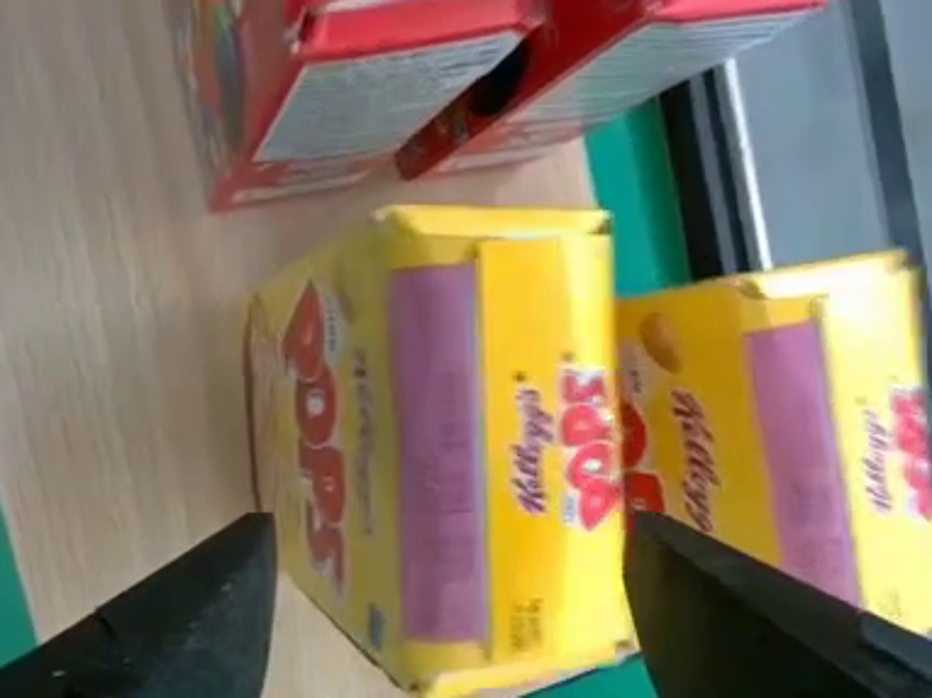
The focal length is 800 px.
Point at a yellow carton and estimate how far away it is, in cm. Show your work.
Location: (430, 352)
Opposite edges: (423, 209), (448, 697)
Apparent size = √((448 − 423)² + (697 − 209)²) = 489 px
True size ≈ 7.2 cm
Depth = focal length × true size / apparent size = 800 × 7.2 / 489 = 11.8 cm
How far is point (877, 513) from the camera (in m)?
0.14
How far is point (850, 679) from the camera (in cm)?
6.3
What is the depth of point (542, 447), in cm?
11.8
